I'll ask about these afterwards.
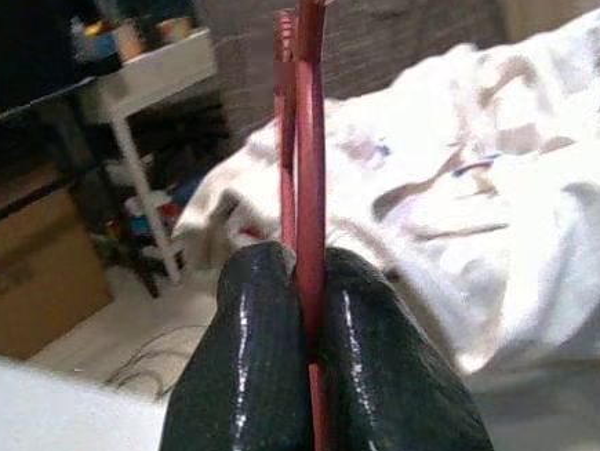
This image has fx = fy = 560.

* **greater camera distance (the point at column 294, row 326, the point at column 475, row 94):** point at column 475, row 94
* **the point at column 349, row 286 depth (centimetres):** 8
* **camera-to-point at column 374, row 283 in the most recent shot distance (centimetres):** 8
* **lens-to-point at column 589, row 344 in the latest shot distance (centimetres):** 31
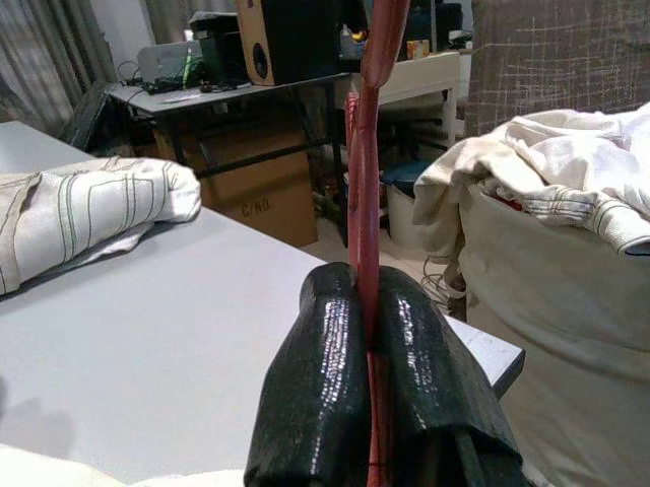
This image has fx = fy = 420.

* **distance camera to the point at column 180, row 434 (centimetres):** 20
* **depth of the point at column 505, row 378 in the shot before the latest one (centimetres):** 36
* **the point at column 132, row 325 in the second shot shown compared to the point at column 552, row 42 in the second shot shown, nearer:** point at column 132, row 325 in the second shot shown
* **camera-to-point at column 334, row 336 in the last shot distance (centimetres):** 7
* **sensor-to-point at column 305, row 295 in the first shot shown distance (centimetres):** 8
